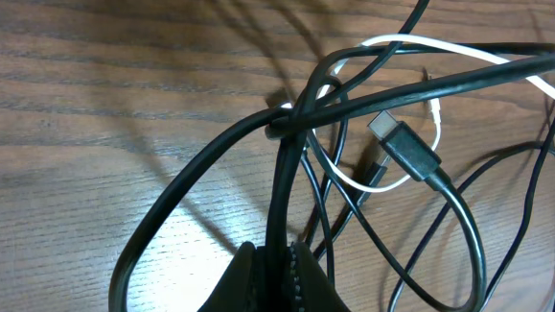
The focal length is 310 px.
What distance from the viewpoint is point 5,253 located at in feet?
0.479

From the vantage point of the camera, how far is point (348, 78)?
0.608 ft

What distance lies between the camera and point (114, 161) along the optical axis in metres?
0.153

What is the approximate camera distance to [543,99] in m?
0.253

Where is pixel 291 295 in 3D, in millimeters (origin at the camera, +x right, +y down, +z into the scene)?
(3, 33, 74)

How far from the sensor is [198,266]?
0.599 ft

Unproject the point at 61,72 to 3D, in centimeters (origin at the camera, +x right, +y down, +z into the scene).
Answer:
(-9.6, -3.7, 13.6)

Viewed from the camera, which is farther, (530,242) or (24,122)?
(530,242)

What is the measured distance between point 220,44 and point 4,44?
3.58 inches

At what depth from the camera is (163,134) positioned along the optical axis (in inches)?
6.21

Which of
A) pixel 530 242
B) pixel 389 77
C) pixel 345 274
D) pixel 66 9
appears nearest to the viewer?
pixel 66 9

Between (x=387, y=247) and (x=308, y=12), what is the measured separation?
172 mm

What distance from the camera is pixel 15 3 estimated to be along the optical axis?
0.125 m

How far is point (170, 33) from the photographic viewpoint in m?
0.147

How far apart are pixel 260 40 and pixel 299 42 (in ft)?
0.074

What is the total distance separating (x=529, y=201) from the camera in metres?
0.277

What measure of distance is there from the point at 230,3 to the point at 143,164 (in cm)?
9.2

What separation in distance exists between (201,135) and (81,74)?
0.061 m

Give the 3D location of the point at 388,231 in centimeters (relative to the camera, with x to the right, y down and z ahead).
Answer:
(8.1, 5.5, 22.9)

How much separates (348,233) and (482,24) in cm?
17.2

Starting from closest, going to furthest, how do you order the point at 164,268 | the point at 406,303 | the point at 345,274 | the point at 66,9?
the point at 66,9 → the point at 164,268 → the point at 345,274 → the point at 406,303

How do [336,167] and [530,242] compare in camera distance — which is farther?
[530,242]

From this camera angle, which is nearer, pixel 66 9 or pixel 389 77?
pixel 66 9
